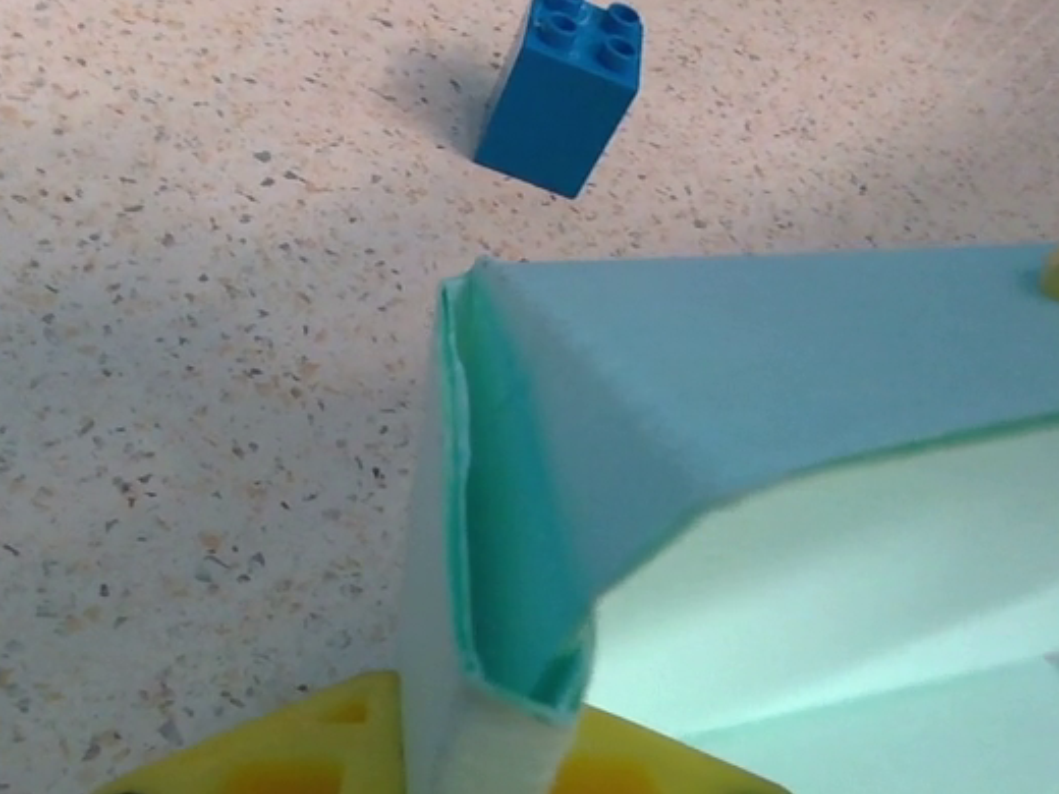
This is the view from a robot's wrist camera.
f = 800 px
[request] Would a ruler show the small dark blue plastic brick at (573, 72) as wider than 14 mm? Yes or no?
[reply] yes
